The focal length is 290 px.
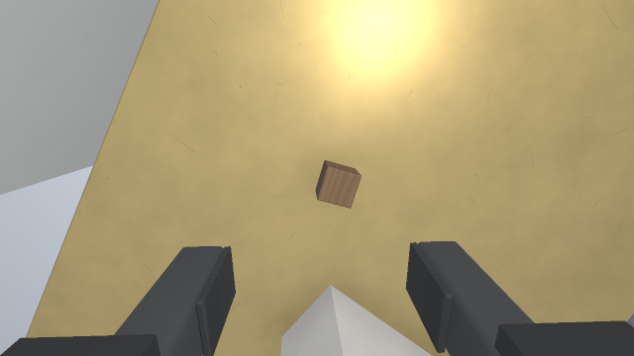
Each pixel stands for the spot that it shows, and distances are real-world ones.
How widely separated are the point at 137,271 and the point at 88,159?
77.3 centimetres

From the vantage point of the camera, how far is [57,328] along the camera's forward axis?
0.915 ft

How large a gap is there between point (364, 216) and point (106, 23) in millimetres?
742

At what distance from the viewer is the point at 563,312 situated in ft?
1.032

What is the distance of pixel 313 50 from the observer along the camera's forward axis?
0.757 feet

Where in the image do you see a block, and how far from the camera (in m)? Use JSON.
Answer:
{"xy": [338, 184], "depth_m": 0.231}

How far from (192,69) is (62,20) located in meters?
0.532

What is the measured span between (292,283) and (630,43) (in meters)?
0.363

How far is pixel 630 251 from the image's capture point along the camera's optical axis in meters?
0.300

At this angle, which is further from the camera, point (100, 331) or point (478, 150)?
point (100, 331)

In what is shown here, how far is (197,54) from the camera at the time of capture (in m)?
0.226

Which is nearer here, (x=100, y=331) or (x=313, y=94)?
(x=313, y=94)

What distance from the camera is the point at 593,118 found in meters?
0.261

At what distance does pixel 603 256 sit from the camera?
299mm

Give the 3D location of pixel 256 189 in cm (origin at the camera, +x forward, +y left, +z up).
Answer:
(25.7, 5.4, -1.0)

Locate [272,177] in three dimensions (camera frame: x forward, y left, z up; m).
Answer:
(0.255, 0.039, 0.000)

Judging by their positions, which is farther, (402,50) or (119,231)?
(119,231)

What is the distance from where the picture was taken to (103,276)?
0.880 feet
